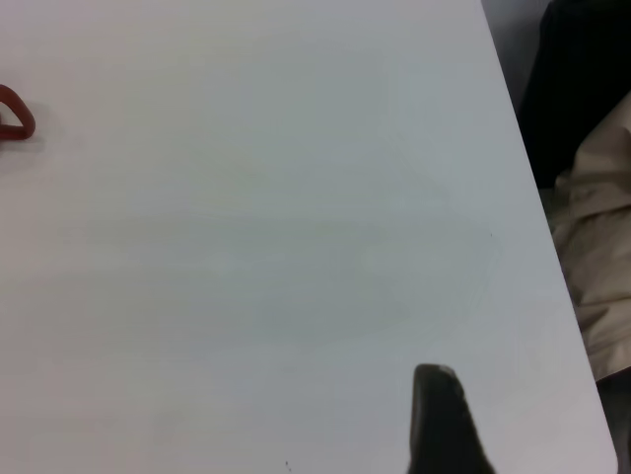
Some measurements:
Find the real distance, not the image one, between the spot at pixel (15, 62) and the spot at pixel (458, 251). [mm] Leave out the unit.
450

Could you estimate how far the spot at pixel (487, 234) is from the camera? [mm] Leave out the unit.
524

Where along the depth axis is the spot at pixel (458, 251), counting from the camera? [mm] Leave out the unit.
513

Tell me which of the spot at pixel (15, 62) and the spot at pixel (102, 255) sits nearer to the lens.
spot at pixel (102, 255)

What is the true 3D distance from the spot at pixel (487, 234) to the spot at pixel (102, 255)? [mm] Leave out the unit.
324

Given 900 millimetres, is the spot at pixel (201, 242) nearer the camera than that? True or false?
true

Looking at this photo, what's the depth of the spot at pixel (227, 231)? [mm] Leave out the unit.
504

